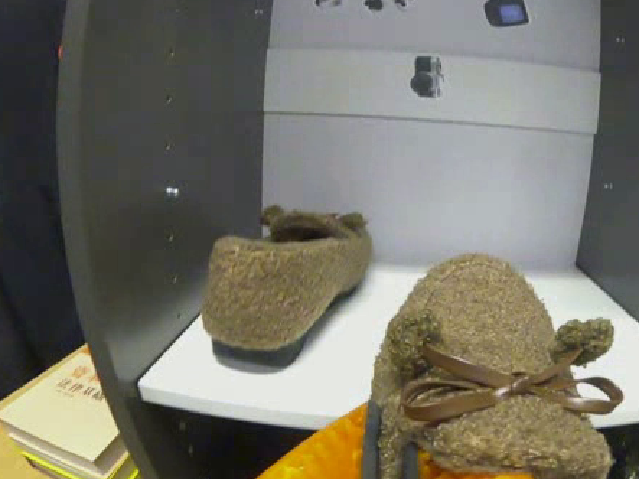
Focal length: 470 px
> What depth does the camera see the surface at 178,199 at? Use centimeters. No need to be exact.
Maybe 29 centimeters.
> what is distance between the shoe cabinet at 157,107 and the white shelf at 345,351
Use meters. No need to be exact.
Approximately 0.20 meters.
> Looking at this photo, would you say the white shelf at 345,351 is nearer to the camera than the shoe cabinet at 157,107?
No.
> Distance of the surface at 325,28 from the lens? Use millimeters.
It's about 424 millimeters away.
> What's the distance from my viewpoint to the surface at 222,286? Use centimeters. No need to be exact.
I'd say 25 centimeters.
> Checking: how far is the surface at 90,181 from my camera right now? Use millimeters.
Its depth is about 197 millimeters.
